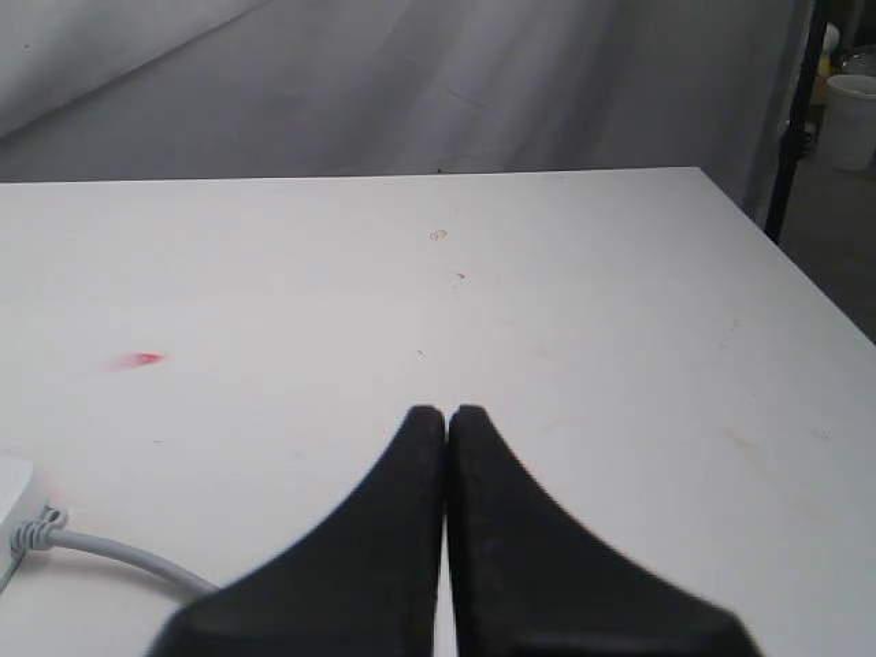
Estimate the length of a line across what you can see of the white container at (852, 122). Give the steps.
Actual span ≈ 37.3 cm
Edge pixels: (845, 74), (845, 170)
Span in pixels = 170 - 74 = 96 px
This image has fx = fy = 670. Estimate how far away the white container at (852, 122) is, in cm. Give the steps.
Distance = focal length * actual span / span in pixels = 670 * 37.3 / 96 = 260.3 cm
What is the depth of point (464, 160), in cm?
98.4
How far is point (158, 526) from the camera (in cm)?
32.0
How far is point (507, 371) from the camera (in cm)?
42.0
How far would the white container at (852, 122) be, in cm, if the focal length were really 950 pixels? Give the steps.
Distance = focal length * actual span / span in pixels = 950 * 37.3 / 96 = 369.1 cm
